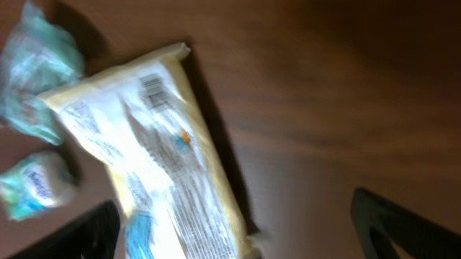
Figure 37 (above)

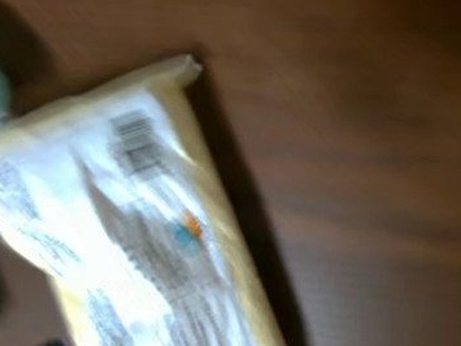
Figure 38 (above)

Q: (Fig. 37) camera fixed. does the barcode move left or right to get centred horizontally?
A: right
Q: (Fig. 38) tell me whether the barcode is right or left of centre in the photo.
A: left
